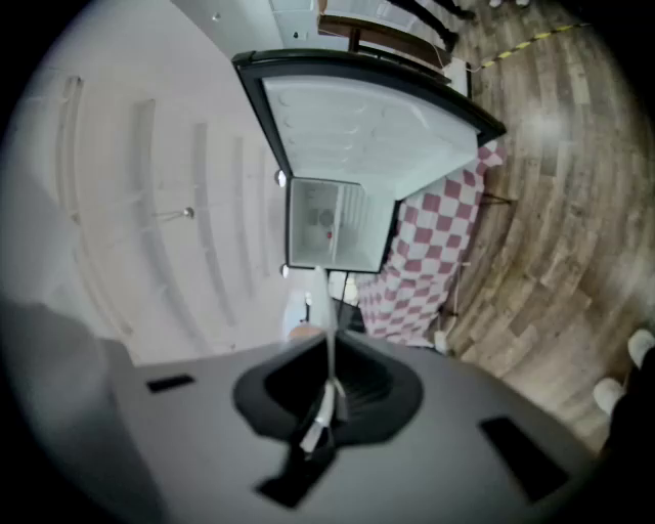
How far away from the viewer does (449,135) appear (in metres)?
0.183

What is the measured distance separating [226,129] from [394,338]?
4.461 metres

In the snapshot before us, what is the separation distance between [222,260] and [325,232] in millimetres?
3703

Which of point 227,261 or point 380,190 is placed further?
point 227,261

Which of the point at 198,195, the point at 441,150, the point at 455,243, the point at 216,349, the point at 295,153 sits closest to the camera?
the point at 441,150

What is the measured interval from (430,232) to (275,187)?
381.9cm

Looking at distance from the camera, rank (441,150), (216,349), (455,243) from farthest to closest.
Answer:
(216,349) > (455,243) > (441,150)

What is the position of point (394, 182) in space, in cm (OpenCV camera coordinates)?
(21.9, -25.2, 46.9)

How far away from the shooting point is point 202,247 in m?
2.812

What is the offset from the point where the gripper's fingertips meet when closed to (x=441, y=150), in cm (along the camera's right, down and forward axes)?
(24.5, -27.9, 13.9)

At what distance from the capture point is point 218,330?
129.00 inches

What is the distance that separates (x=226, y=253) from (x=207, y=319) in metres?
1.697

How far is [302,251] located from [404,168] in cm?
59.8

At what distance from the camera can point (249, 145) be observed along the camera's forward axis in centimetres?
290.1

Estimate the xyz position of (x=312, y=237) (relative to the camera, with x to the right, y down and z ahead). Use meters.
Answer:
(-0.095, -0.107, 0.844)

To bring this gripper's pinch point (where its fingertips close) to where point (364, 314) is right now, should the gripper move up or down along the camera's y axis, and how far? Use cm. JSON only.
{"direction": "down", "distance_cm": 32.3}

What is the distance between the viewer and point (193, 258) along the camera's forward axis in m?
2.592

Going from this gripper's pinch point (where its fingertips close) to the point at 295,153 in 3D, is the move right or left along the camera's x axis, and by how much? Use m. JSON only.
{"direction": "left", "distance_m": 0.084}

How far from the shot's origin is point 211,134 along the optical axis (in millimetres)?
2254

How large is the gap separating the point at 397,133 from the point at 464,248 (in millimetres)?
621

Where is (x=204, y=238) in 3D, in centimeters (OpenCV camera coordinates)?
(-279.6, -40.6, 286.2)

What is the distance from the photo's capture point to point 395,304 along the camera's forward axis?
69.3cm

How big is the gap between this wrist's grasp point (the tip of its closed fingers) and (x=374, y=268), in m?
0.650

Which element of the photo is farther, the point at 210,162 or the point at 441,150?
the point at 210,162

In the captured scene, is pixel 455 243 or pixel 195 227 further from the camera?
pixel 195 227

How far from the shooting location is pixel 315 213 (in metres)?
0.787

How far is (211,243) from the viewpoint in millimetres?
3116
